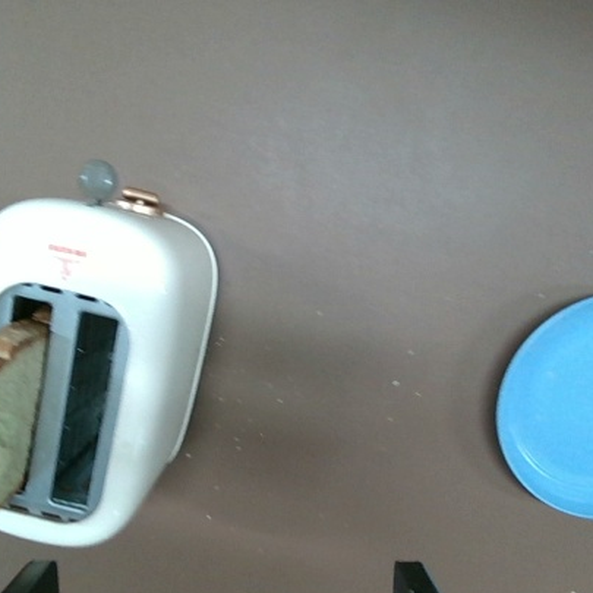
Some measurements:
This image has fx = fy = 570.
(1) Trimming one side off the image so that the toaster stays in, which side goes, the left or right?
(1) right (2) left
Solution: 1
(2) If we cropped this photo down to only its left half, would the toaster still be in it?
(1) no (2) yes
Solution: 2
